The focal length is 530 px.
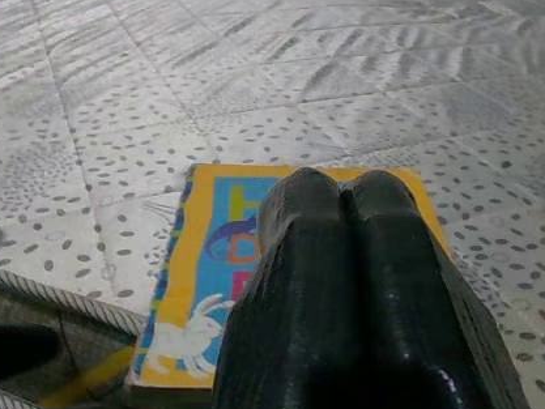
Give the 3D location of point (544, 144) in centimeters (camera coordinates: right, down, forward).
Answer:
(24.3, -5.3, 46.2)

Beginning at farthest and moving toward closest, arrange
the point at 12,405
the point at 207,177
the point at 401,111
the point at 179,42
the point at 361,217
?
the point at 179,42 > the point at 401,111 > the point at 207,177 > the point at 12,405 > the point at 361,217

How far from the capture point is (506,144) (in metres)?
0.458

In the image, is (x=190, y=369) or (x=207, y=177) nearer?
(x=190, y=369)

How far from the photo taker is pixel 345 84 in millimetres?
551

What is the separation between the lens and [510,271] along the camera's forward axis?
326 millimetres

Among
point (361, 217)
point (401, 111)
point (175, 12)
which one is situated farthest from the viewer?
point (175, 12)

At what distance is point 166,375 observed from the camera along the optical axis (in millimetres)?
252

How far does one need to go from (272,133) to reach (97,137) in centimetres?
14.7

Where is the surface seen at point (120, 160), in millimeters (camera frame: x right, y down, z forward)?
(-118, -35, 422)

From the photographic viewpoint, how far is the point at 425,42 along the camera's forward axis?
26.37 inches

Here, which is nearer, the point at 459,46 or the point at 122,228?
the point at 122,228

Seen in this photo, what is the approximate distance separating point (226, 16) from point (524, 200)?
49.2 cm

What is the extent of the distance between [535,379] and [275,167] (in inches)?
8.65

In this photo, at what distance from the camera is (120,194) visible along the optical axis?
385 mm

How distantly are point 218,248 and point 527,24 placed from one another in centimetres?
66.0

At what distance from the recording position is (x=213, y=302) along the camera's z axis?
0.290 metres

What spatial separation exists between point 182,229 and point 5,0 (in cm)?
63.5

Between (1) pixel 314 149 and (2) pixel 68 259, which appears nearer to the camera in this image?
(2) pixel 68 259

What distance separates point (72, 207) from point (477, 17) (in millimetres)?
657

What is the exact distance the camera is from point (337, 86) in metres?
0.544

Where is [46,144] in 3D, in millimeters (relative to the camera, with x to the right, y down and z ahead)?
(-184, -49, 441)

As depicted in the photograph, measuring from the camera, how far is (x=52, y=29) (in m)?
0.672
